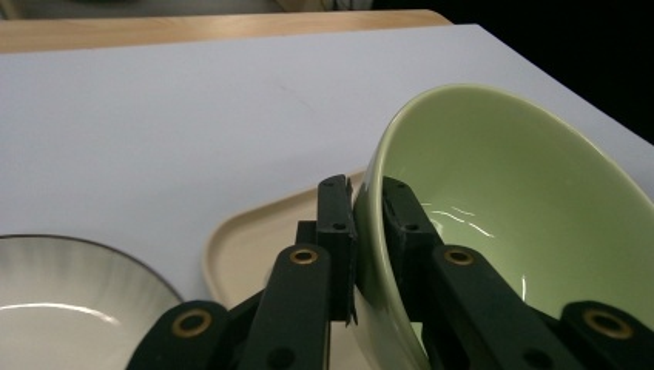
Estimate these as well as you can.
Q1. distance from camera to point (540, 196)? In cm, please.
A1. Roughly 12.4cm from the viewpoint.

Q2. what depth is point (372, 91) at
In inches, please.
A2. Its depth is about 14.7in.

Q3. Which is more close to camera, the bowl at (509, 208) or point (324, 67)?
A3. The bowl at (509, 208) is the nearer one.

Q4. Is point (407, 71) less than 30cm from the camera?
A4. No.

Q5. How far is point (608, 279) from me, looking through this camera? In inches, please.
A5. Its depth is about 4.3in.

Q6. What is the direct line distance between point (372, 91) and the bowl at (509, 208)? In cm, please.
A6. Around 26.7cm.

